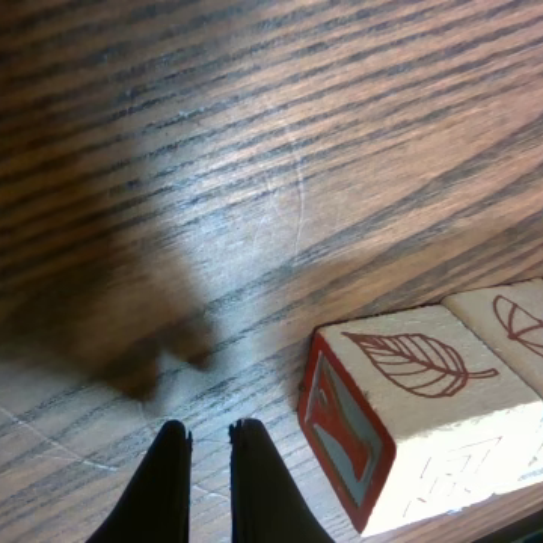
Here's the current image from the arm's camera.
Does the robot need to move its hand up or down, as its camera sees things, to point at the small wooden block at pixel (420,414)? up
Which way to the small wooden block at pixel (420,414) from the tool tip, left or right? right
